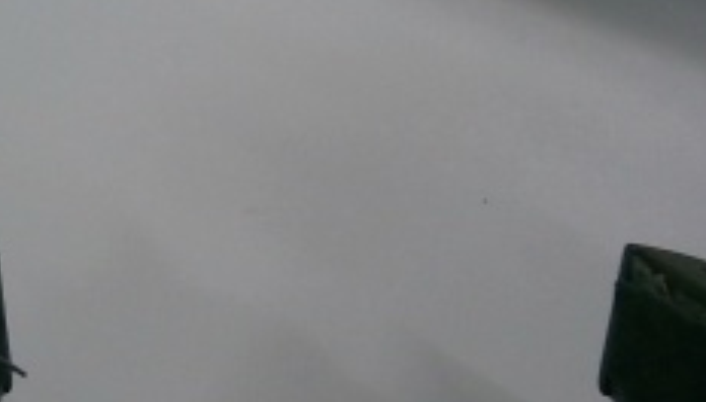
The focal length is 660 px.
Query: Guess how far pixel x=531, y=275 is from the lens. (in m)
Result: roughly 0.145 m
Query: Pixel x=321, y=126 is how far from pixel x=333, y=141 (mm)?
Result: roughly 6 mm
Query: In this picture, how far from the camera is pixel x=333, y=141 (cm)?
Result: roughly 16.4 cm
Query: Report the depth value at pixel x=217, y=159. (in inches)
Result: roughly 6.3 in
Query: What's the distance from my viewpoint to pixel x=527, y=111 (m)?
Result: roughly 0.169 m
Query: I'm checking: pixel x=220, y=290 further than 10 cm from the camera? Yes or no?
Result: yes
